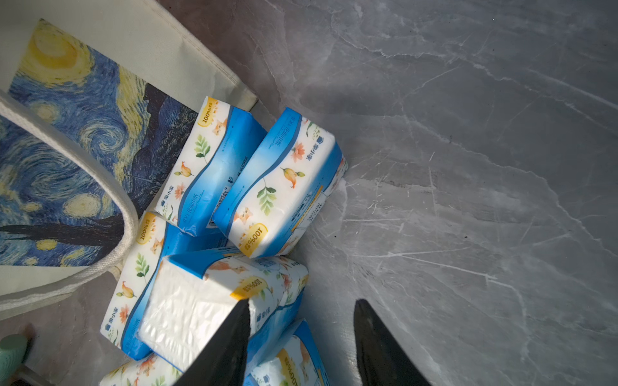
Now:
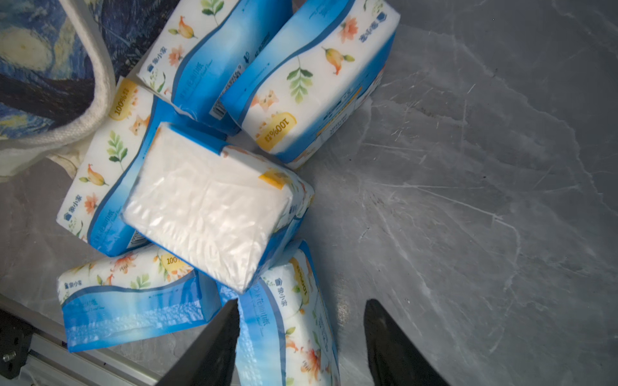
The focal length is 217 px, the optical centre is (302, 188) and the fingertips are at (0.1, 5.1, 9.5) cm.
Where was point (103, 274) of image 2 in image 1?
[131, 377]
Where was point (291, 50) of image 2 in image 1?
[258, 174]
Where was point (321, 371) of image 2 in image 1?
out of view
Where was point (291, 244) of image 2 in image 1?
[289, 328]
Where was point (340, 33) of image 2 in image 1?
[292, 156]
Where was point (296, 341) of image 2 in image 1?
out of view
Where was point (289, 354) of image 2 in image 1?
out of view
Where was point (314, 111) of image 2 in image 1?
[280, 219]
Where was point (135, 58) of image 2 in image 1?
[156, 189]
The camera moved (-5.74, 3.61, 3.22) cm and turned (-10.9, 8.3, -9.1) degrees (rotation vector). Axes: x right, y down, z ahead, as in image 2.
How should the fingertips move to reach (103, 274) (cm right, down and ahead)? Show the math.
Match in image 1: (131, 377)
Lens distortion: small, but non-square pixels can throw off triangulation
Depth ≈ 18.3 cm
Right of the camera ≈ -16.8 cm
Down from the camera ≈ 6.8 cm
From the fingertips = (right, down, depth) - fingertips = (-16.8, 6.8, 18.3) - (0.1, 5.1, 9.5) = (-16.9, 1.7, 8.8) cm
Would the fingertips close on that exact spot? no
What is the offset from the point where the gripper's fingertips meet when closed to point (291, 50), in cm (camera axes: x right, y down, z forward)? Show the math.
Match in image 1: (258, 174)
Lens distortion: small, but non-square pixels can throw off triangulation
Depth ≈ 16.2 cm
Right of the camera ≈ -0.8 cm
Down from the camera ≈ -9.7 cm
From the fingertips = (right, down, depth) - fingertips = (-0.8, -9.7, 16.2) - (0.1, 5.1, 9.5) = (-0.9, -14.8, 6.7) cm
Would the fingertips close on that exact spot? no
